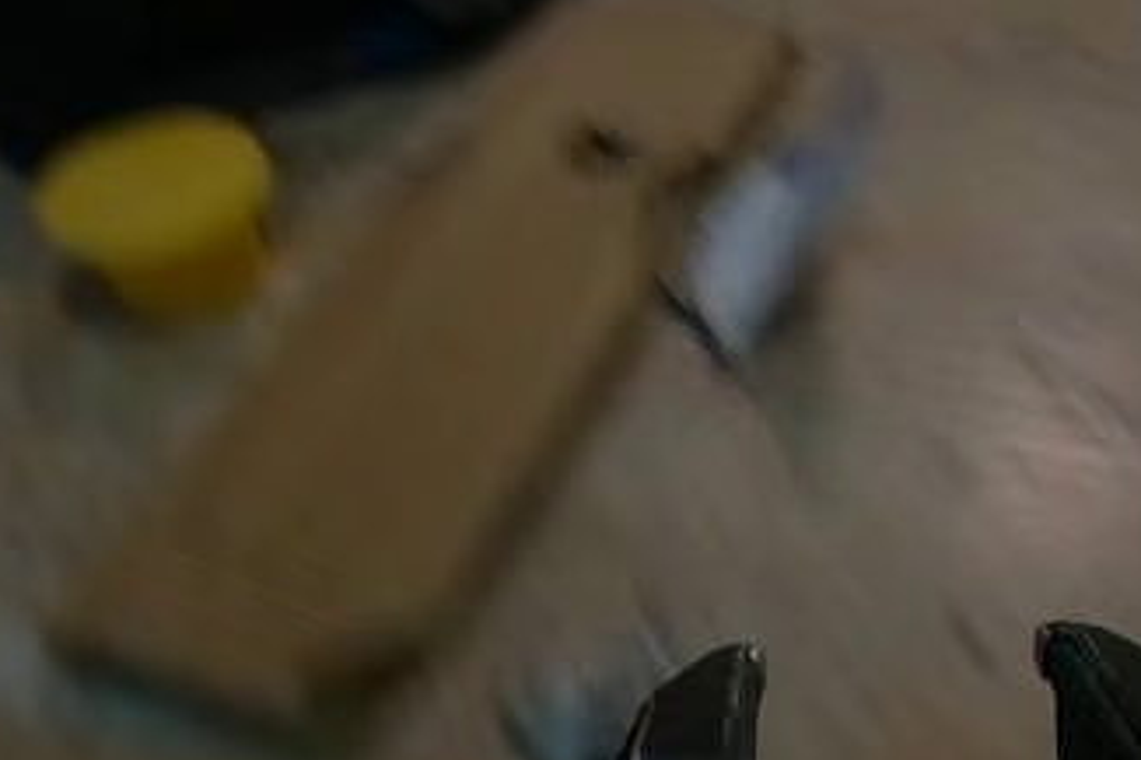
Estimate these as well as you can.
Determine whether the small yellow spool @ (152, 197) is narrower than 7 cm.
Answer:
Yes
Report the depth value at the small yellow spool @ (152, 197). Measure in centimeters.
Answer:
Approximately 20.4 cm.
